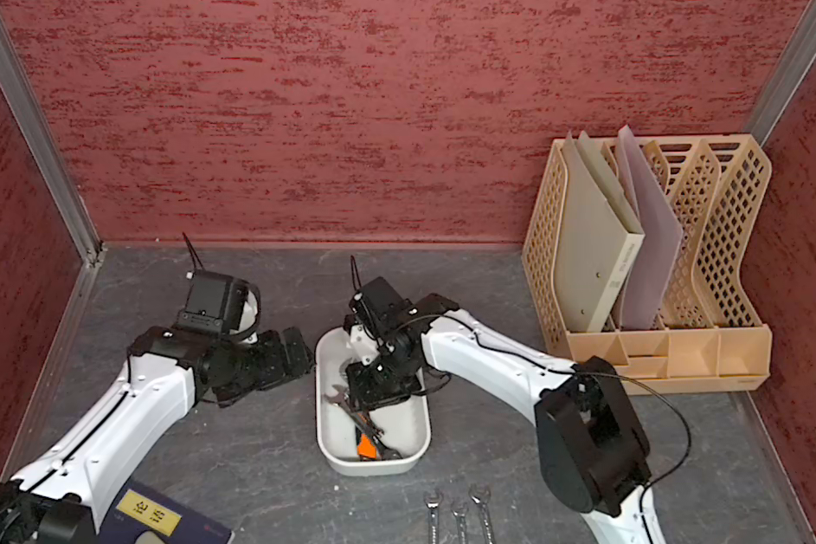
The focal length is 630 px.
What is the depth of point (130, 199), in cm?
118.6
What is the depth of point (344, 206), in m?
1.193
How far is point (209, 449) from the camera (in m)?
0.959
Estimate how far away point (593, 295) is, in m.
0.929
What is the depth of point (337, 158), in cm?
110.9
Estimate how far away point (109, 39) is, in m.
0.942
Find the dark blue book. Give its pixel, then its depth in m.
(194, 540), 0.866 m
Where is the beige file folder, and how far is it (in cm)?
(600, 249), 86.5 cm
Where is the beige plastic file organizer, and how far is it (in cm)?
(708, 332), 99.7 cm
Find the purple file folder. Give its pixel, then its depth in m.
(644, 295), 1.008 m
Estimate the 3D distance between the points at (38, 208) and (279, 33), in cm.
52.3
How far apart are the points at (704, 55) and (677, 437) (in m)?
0.592
